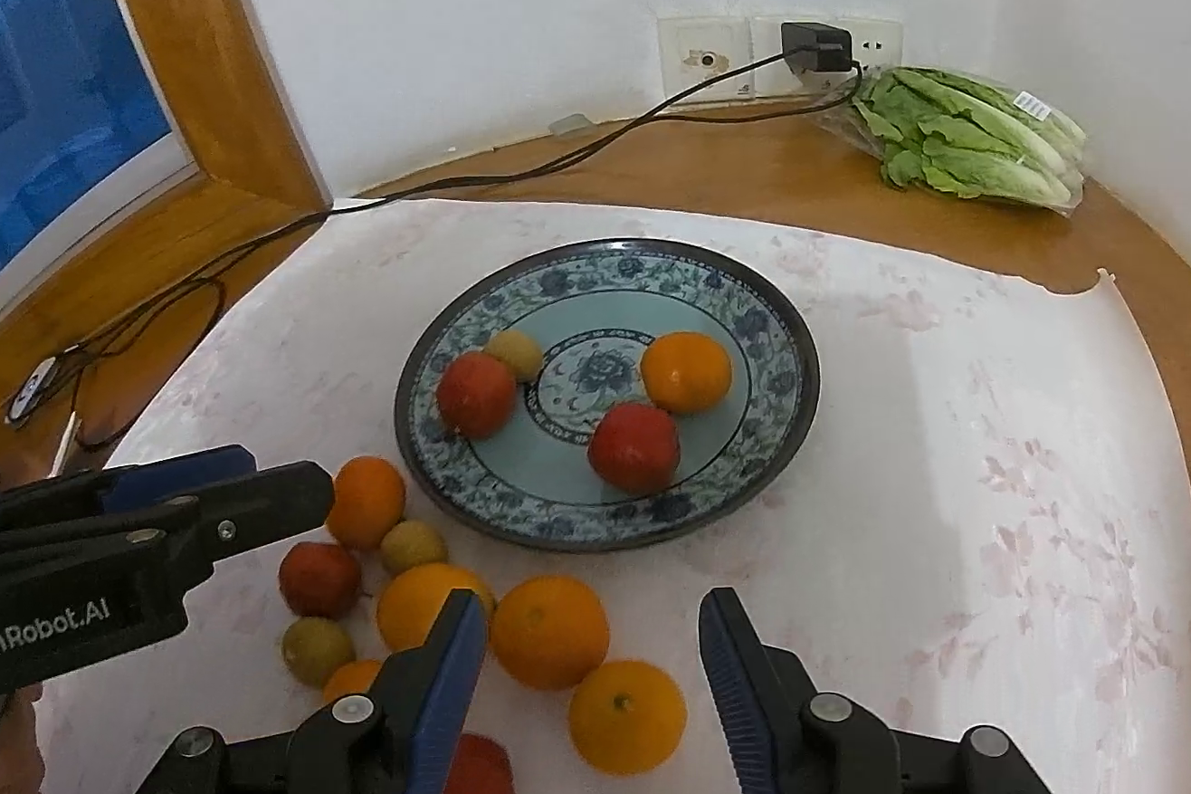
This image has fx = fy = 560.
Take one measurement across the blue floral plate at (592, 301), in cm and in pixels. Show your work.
Real size ≈ 17.2 cm
Opposite edges: (396, 430), (817, 360)
Size in the image = √((817 − 396)² + (430 − 360)²) = 427 px
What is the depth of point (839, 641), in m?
0.161
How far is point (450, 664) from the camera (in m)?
0.092
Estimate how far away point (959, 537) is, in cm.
17.1
